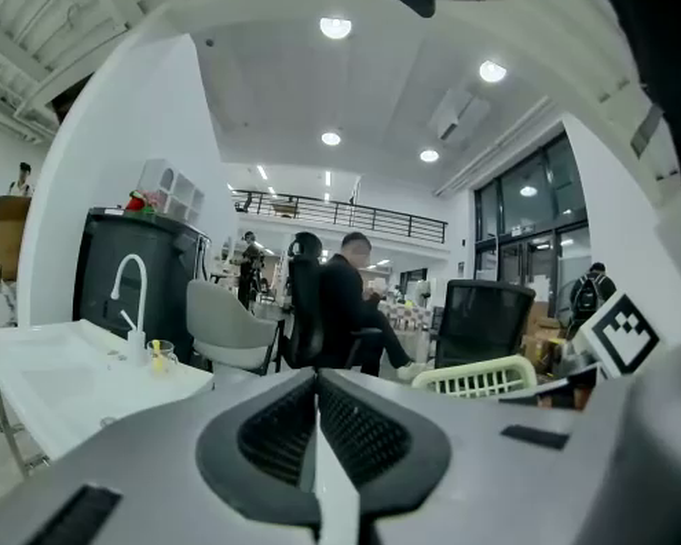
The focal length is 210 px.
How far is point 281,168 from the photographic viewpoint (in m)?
6.313

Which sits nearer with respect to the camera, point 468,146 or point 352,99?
point 352,99

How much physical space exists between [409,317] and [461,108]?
4.892m

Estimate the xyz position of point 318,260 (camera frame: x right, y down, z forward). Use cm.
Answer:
(-11.7, -6.3, 110.7)

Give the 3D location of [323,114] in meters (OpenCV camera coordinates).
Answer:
(-0.358, -4.390, 4.938)

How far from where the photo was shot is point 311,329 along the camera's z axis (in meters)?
1.164

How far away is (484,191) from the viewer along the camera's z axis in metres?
5.440

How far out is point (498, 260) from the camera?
4.836 m

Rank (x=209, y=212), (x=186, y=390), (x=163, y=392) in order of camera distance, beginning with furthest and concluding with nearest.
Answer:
1. (x=209, y=212)
2. (x=186, y=390)
3. (x=163, y=392)

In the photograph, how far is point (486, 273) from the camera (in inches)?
207.66

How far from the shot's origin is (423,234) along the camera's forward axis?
6708 mm

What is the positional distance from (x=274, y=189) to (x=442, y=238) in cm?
613.8

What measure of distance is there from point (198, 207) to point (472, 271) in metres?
6.777

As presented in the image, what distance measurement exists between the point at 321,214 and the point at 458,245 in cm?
445.8

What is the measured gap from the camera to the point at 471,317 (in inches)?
42.34

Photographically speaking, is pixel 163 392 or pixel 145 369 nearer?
pixel 163 392

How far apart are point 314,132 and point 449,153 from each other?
414.3 cm

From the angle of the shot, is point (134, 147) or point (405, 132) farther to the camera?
point (405, 132)

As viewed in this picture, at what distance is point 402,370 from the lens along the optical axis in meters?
1.453

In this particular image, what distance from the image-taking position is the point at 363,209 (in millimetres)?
6559

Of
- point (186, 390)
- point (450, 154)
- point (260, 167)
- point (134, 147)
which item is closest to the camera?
point (186, 390)

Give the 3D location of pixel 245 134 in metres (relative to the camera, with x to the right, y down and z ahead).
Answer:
(-2.981, -4.526, 5.540)

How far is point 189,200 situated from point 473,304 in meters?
3.168
